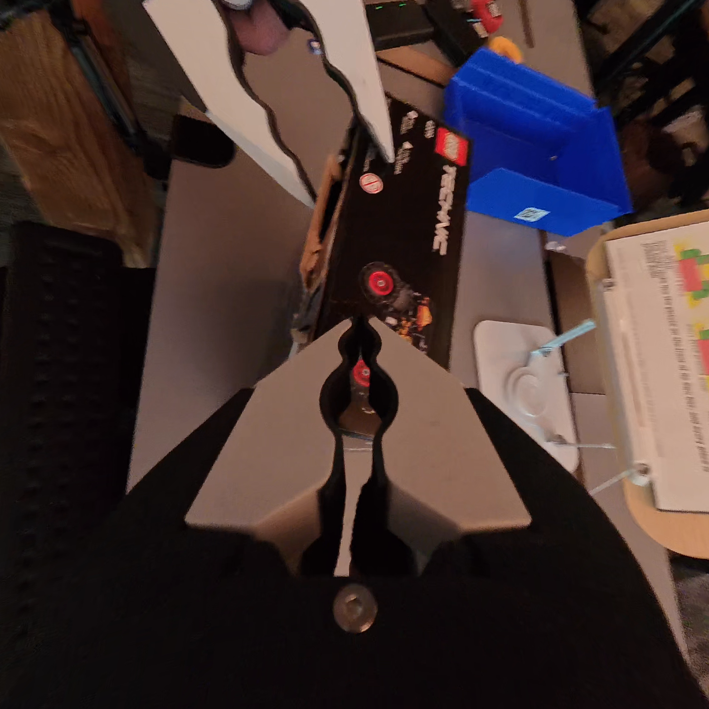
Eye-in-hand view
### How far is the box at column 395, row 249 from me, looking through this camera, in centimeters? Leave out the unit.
17.9

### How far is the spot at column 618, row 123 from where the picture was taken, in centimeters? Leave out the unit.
211.4

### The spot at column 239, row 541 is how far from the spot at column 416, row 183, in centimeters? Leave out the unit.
18.4

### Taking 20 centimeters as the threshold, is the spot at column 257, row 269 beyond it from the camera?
yes

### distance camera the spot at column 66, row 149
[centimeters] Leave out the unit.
63.5

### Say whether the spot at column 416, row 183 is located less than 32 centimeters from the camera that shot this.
yes

